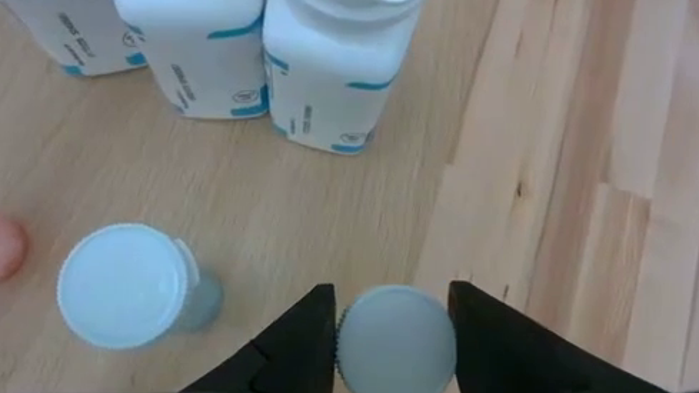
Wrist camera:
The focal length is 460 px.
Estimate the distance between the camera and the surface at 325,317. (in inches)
~3 inches.
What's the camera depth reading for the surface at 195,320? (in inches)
~6 inches.
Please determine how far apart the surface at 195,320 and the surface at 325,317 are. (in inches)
~3 inches.
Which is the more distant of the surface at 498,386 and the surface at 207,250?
The surface at 207,250.
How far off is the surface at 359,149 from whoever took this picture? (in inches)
~7 inches.
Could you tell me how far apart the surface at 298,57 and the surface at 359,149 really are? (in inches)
~2 inches.
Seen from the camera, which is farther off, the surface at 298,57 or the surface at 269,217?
The surface at 269,217.
